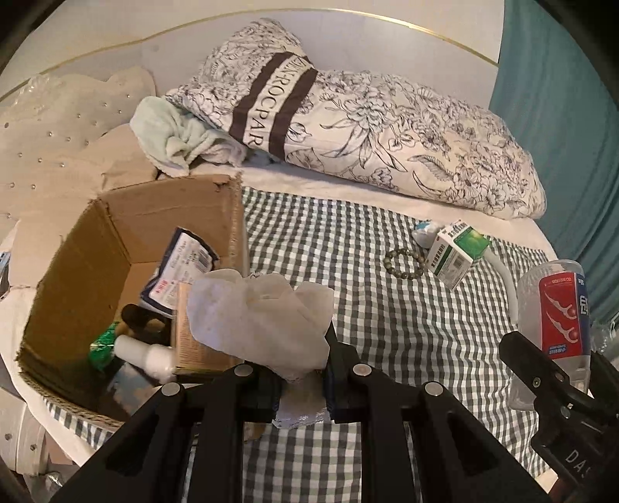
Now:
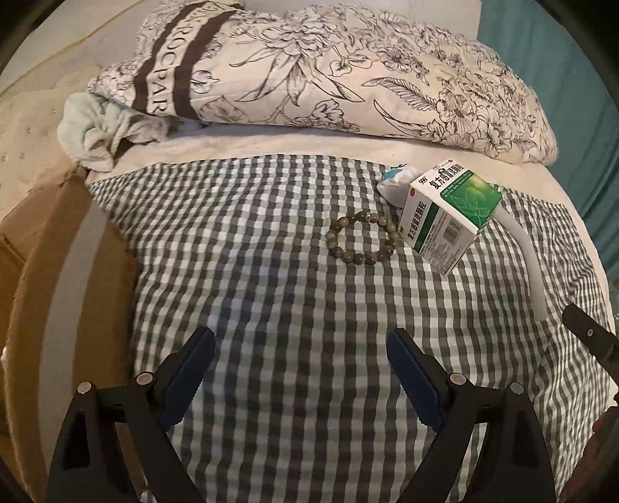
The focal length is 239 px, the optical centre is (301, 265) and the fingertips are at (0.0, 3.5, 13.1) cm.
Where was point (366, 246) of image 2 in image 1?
[406, 269]
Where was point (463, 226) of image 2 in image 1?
[465, 259]
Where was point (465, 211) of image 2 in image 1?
[466, 250]
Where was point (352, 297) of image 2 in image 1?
[402, 296]
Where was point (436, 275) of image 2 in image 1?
[447, 289]
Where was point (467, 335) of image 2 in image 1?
[467, 325]
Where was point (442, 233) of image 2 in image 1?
[452, 263]
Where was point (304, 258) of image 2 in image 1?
[373, 272]
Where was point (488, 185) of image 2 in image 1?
[482, 236]
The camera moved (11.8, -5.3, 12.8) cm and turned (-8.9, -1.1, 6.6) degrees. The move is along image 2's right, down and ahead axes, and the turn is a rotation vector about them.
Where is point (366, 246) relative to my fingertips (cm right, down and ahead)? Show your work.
Match in image 1: (406, 269)
Lens distortion: too large to triangulate
Estimated depth ≈ 24.8 cm
Right of the camera ≈ 7.0 cm
Down from the camera ≈ -2.0 cm
From the fingertips = (right, down, depth) - fingertips = (7.0, -2.0, 24.8) - (0.0, 3.5, 13.1) = (7.0, -5.5, 11.7) cm
Between the fingers? no
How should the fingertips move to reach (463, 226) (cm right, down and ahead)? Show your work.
Match in image 1: (465, 259)
Lens distortion: too large to triangulate
Estimated depth ≈ 16.6 cm
Right of the camera ≈ 13.7 cm
Down from the camera ≈ -3.2 cm
From the fingertips = (right, down, depth) - fingertips = (13.7, -3.2, 16.6) - (0.0, 3.5, 13.1) = (13.7, -6.7, 3.5) cm
Between the fingers? no
